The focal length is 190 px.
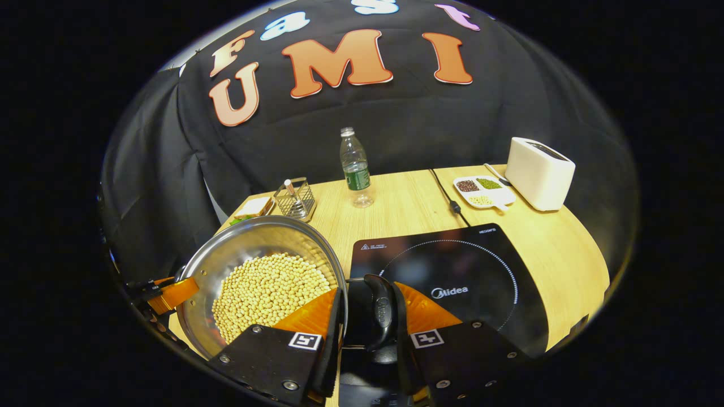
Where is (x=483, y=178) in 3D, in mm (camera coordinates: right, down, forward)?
(391, -106, 486)

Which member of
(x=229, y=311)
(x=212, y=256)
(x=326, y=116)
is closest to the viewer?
(x=229, y=311)

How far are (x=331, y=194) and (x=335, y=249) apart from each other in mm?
276

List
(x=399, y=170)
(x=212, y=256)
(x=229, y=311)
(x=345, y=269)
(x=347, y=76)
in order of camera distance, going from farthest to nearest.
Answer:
(x=399, y=170) → (x=347, y=76) → (x=345, y=269) → (x=212, y=256) → (x=229, y=311)

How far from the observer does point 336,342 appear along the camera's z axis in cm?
7.3

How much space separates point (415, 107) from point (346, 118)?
10.23 inches

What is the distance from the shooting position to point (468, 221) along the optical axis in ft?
1.22

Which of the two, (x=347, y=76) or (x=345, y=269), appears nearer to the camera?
(x=345, y=269)

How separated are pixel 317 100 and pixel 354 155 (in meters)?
0.34

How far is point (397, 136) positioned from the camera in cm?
63.3

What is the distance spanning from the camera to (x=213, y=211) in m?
0.71

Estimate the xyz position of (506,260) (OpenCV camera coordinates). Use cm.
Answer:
(23.2, 9.6, 21.1)

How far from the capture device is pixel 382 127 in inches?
24.04

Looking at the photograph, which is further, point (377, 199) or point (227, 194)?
point (227, 194)

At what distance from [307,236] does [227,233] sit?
0.16m

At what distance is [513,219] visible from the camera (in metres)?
0.33

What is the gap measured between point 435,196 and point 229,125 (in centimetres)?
90.1

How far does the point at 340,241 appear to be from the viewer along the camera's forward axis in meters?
0.41

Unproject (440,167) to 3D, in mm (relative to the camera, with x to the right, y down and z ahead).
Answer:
(333, -195, 710)

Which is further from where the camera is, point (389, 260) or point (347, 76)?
point (347, 76)

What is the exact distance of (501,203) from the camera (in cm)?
37.2

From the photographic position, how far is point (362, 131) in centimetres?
62.2

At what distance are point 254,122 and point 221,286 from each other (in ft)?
2.28
